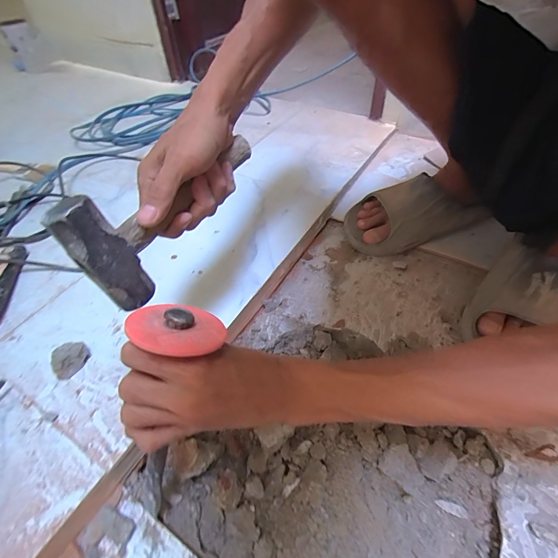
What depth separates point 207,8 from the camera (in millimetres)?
981

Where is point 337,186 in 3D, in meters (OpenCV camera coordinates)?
(0.114, -0.178, 0.631)

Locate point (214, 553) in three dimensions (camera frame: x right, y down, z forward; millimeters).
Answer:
(-65, 278, 332)

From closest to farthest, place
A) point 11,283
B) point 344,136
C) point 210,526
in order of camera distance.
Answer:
point 210,526 < point 11,283 < point 344,136

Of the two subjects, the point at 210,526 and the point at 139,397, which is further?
the point at 210,526

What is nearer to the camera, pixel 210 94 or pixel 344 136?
pixel 210 94

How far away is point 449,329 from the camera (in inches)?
17.90

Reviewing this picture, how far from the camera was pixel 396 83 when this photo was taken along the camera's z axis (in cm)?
37.9

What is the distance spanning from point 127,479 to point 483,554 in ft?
1.218

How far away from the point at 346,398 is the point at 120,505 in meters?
0.262

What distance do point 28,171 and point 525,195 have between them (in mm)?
879

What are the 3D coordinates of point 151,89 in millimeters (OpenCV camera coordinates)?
(-476, -707, 1223)

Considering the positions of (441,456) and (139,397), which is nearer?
(139,397)

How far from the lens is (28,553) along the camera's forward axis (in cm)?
28.5

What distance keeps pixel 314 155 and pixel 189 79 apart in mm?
603

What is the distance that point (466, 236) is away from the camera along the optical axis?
0.562 m

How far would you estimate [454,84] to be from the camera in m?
0.368

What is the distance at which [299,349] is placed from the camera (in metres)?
0.454

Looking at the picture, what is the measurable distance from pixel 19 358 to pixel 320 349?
0.386 m

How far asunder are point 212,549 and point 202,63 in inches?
46.11

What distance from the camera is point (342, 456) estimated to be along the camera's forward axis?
0.366 meters

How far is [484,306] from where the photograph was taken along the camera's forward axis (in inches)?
17.23

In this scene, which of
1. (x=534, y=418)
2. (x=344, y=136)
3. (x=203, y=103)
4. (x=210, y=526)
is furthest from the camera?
(x=344, y=136)
